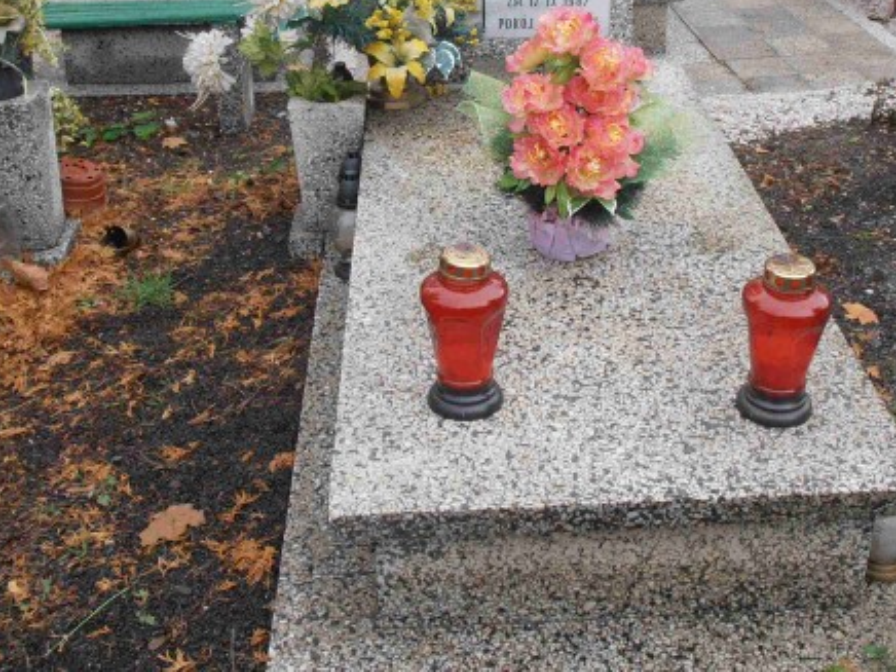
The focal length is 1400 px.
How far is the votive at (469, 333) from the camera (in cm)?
221.0
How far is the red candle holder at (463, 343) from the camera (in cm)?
221.0
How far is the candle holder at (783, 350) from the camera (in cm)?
214.0
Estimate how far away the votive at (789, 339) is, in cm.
214.0
